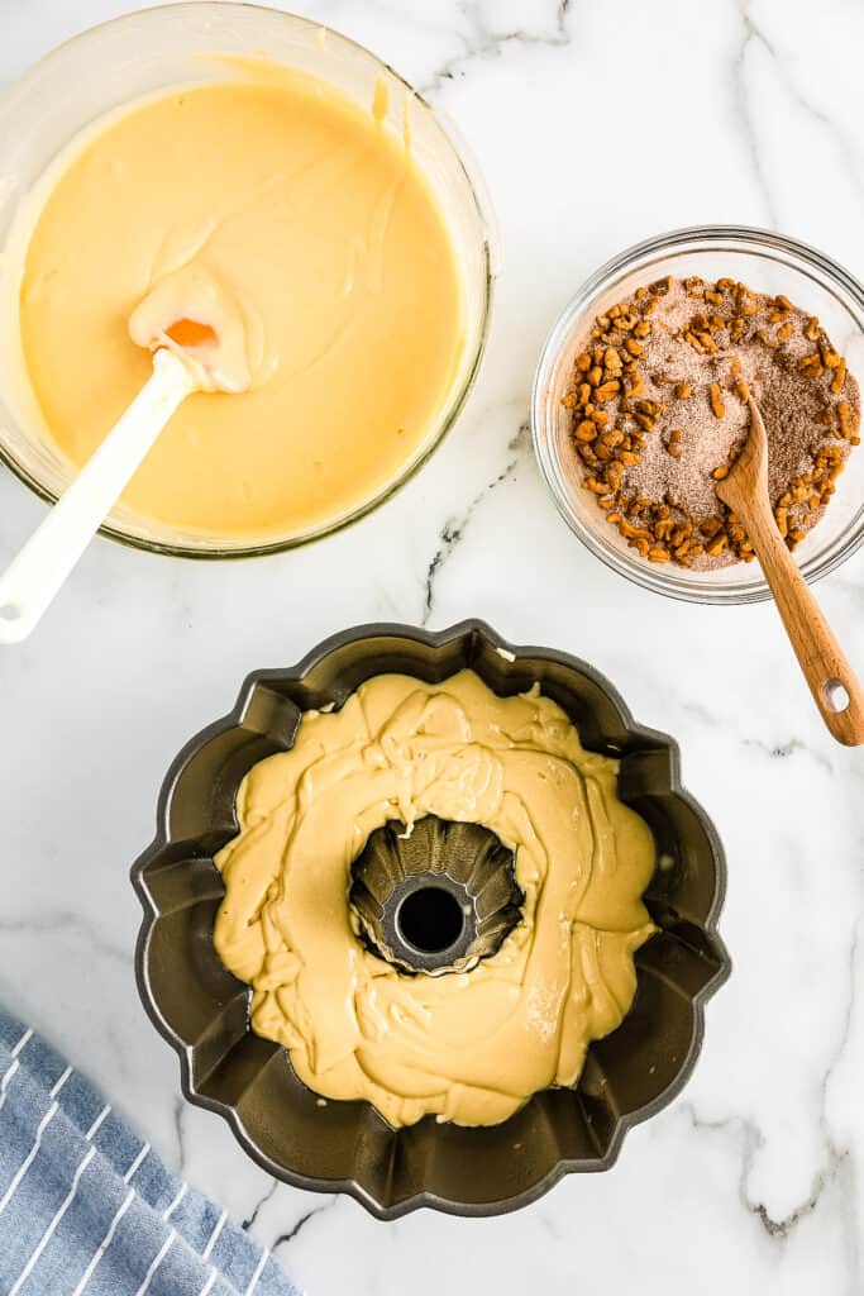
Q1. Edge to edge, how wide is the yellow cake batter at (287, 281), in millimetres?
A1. Around 203 millimetres, I'd say.

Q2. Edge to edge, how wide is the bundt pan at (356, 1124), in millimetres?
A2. Around 259 millimetres, I'd say.

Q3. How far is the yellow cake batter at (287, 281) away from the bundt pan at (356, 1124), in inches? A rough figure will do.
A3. I get 15 inches.

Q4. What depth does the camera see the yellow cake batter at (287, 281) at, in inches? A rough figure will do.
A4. About 32 inches from the camera.

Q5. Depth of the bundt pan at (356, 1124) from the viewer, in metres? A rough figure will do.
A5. I'd estimate 0.83 metres.

